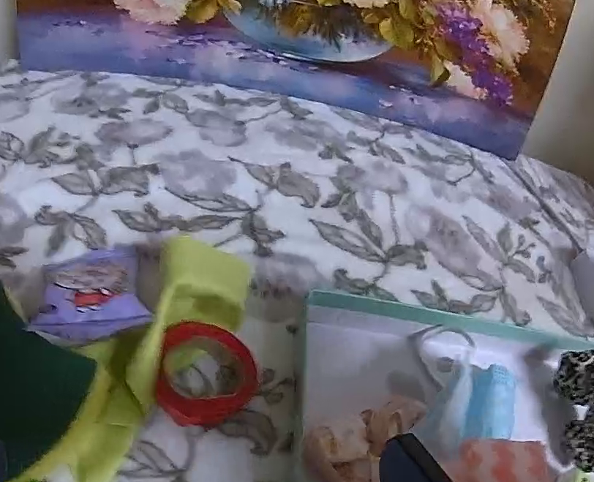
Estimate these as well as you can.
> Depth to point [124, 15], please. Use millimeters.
I'd say 404 mm.
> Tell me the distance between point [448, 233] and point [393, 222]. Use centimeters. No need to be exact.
Roughly 6 cm.
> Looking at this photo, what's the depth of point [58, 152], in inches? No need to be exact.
13 in from the camera.
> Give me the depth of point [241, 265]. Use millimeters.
Around 273 mm.
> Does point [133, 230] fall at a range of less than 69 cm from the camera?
Yep.
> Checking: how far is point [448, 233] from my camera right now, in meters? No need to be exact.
Close to 0.38 m.
